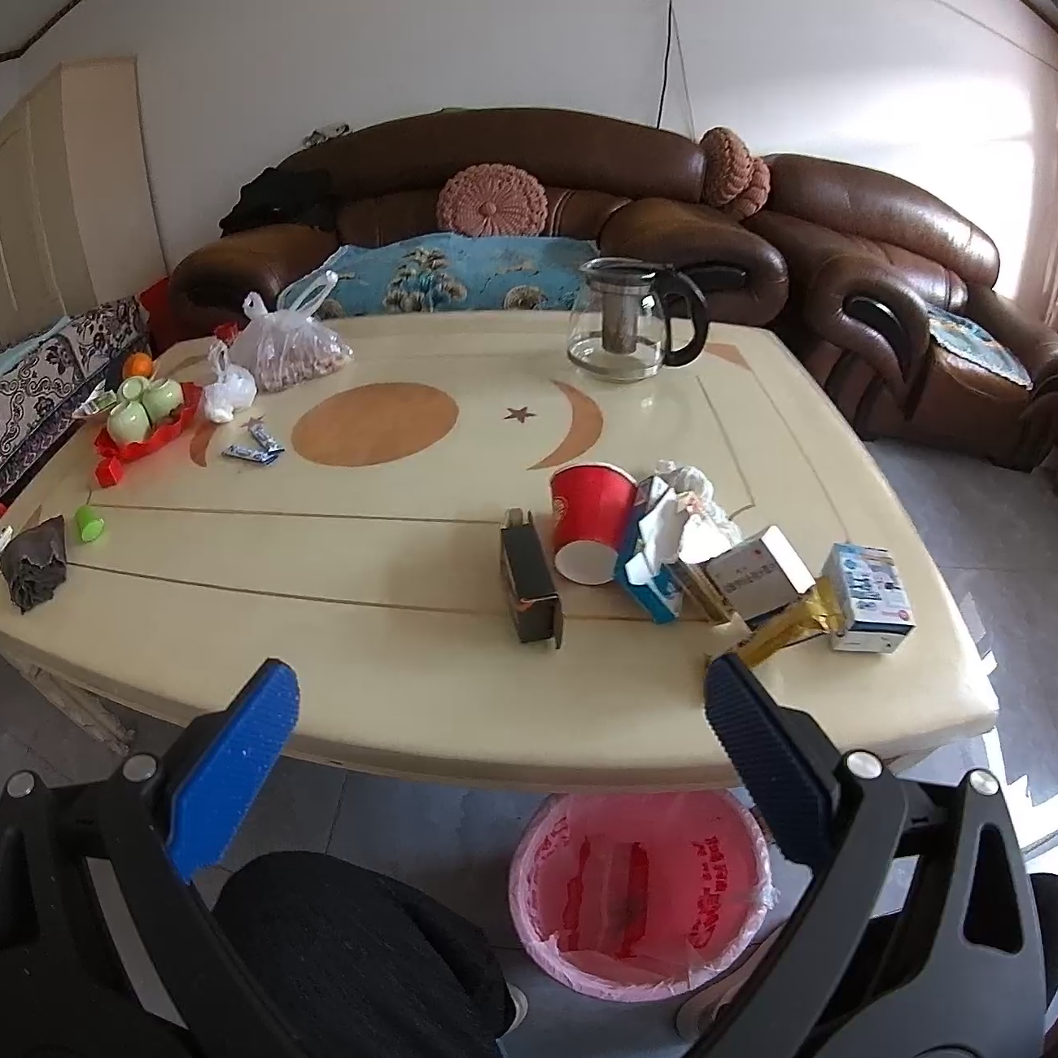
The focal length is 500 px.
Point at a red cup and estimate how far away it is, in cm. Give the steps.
Position in the image: (592, 494)
Edges: (593, 463), (593, 584)
Apparent span = 584 − 463 = 121 px
True span ≈ 10.1 cm
Depth = focal length × true span / apparent span = 500 × 10.1 / 121 = 41.7 cm
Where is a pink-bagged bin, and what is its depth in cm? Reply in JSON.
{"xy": [636, 898], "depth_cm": 54.7}
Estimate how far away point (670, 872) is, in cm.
53.0
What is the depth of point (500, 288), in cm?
119.8
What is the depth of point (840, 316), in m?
1.085
